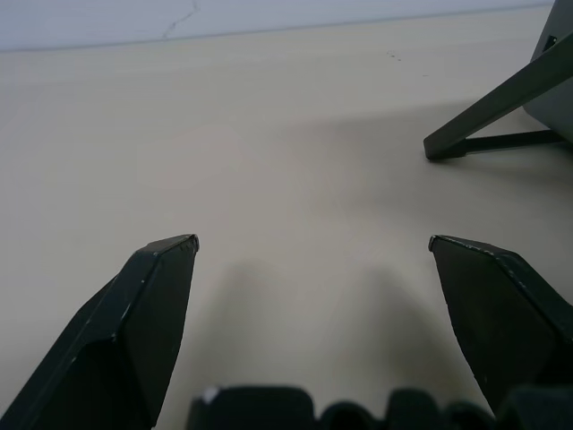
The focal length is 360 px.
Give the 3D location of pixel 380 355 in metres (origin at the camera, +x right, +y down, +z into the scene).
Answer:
(0.027, 0.039, 0.101)

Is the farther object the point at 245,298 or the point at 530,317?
the point at 245,298

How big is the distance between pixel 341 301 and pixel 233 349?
38mm

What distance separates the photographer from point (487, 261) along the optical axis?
7.5cm

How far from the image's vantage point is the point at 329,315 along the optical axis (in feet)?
0.37

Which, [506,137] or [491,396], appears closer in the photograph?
[491,396]

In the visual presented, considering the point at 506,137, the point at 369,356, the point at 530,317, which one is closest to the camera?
the point at 530,317

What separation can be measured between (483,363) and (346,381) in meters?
0.04

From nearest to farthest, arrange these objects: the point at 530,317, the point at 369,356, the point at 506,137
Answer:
the point at 530,317
the point at 369,356
the point at 506,137

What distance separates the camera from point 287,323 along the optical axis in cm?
11.1

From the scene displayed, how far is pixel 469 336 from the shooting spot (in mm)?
80

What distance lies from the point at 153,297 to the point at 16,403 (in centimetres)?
2.5

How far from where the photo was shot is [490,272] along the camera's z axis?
0.241 ft

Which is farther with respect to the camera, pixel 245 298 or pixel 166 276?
pixel 245 298

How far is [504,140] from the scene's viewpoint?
180 millimetres

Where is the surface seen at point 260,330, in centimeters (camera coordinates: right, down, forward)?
(-0.8, 3.5, 11.0)

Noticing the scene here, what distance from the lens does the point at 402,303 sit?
11.2 cm

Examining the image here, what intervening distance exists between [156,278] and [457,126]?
0.480 feet

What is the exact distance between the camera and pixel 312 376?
9.9cm

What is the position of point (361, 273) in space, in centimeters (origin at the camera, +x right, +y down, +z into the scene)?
(2.6, 1.9, 12.3)

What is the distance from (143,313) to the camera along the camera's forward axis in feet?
0.21

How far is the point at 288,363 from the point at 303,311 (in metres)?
0.02
